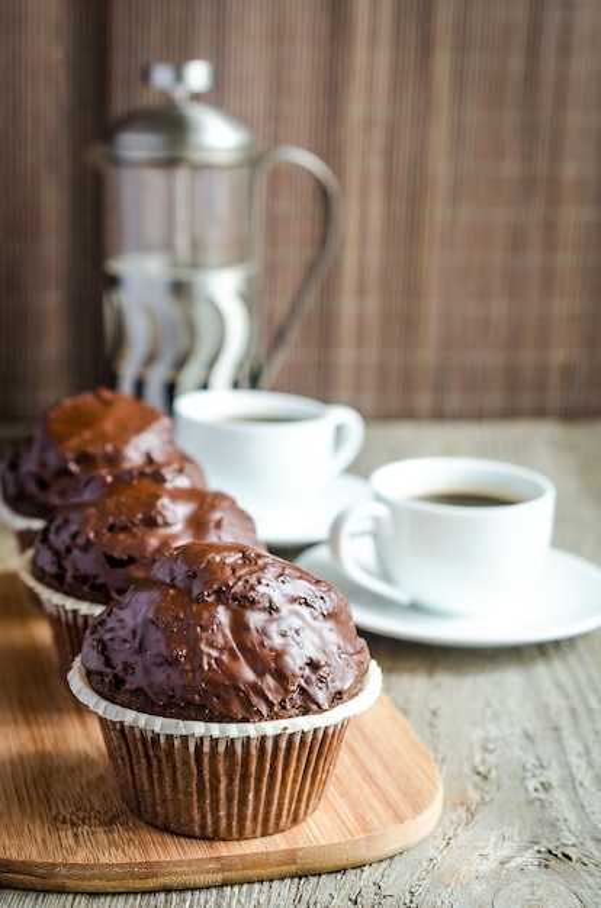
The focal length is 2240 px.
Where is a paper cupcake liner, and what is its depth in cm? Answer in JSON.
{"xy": [222, 763], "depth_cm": 64.1}
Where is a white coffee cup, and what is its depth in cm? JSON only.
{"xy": [449, 533], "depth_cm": 78.6}
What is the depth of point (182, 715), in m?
0.636
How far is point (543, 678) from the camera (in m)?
0.784
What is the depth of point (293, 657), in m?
0.642
